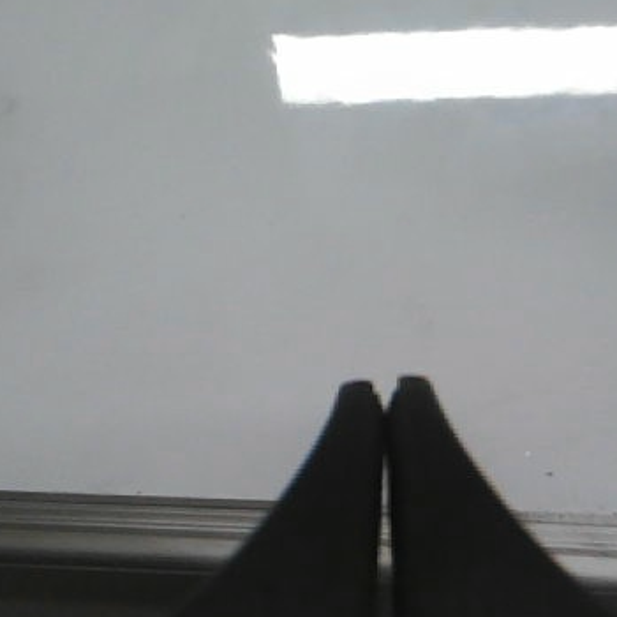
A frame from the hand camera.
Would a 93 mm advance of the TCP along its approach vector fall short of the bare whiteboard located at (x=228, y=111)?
Yep.

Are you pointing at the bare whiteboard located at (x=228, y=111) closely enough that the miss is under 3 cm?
Nope.

